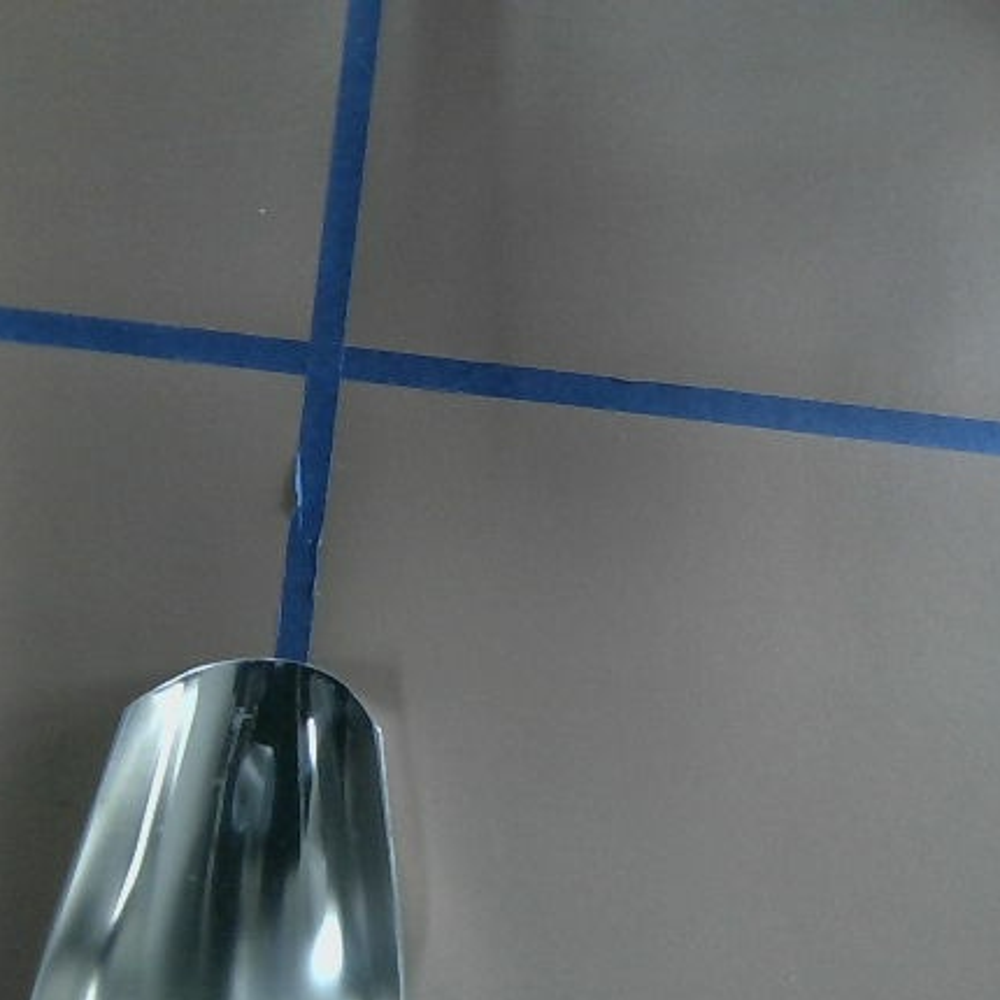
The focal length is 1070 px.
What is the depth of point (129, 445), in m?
0.315
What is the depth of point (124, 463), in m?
0.315
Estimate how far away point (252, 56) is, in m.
0.316
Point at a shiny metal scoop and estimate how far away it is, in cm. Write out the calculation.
Position in the image: (219, 977)
Edge pixels: (66, 888), (394, 888)
Span in pixels = 394 − 66 = 328 px
Real span ≈ 8.8 cm
Distance = focal length × real span ÷ span in pixels = 1070 × 8.8 ÷ 328 = 28.7 cm
